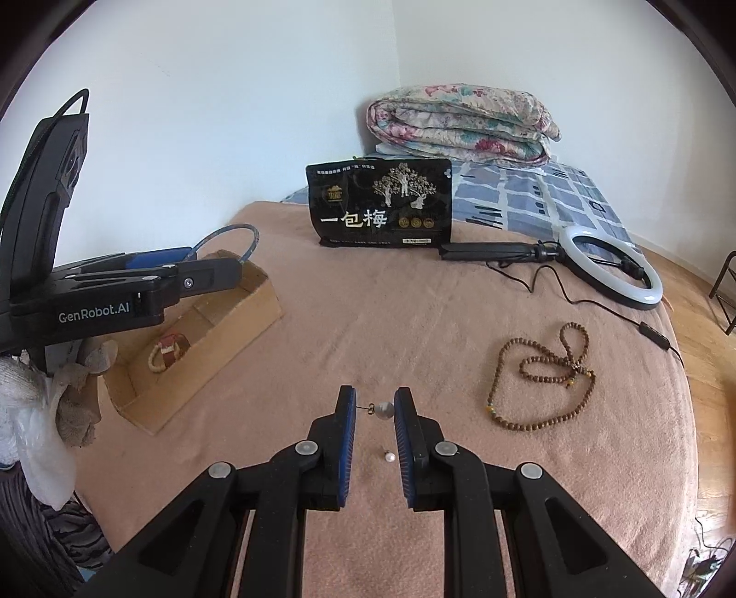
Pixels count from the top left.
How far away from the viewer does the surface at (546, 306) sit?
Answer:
The estimated depth of the surface at (546, 306) from the camera is 13.5 in.
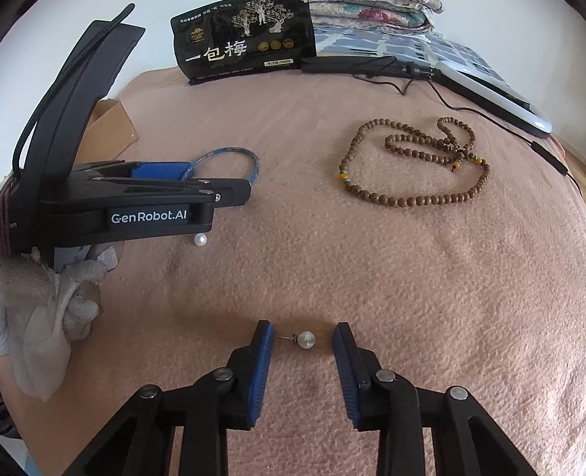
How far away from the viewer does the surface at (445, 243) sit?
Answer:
The estimated depth of the surface at (445, 243) from the camera is 5.5 in.
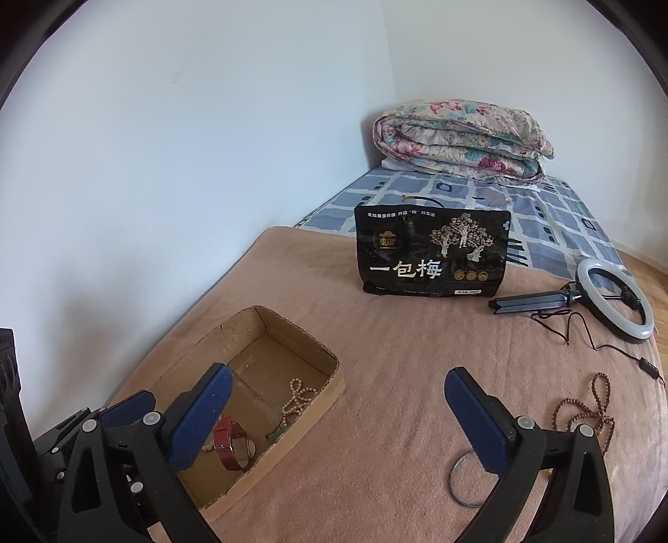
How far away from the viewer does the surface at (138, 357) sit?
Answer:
The estimated depth of the surface at (138, 357) from the camera is 14.7 in.
